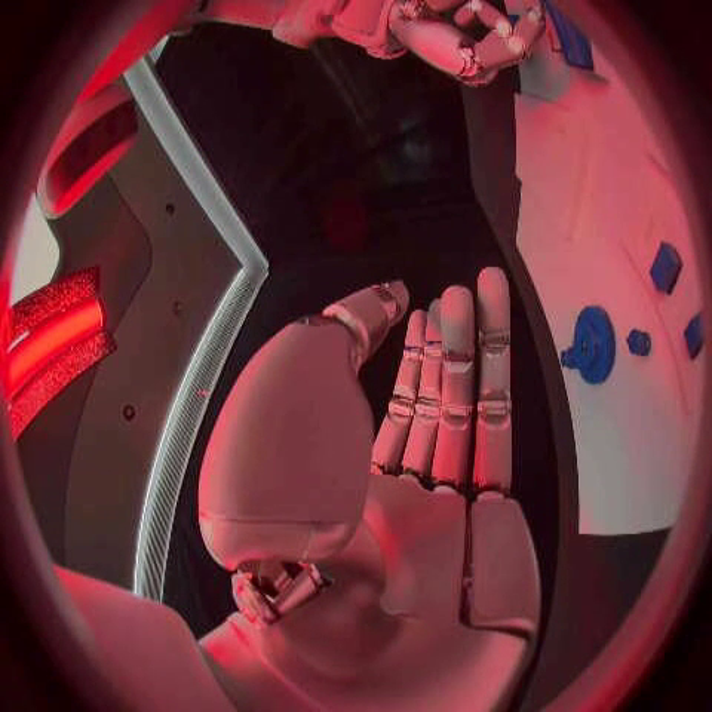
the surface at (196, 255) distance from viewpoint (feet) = 4
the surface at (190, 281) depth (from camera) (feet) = 4
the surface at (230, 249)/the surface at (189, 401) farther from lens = surface at (230, 249)
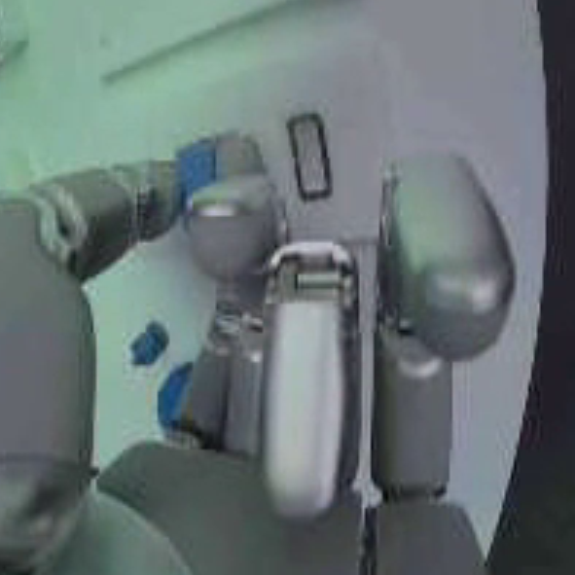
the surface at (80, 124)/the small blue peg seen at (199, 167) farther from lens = surface at (80, 124)
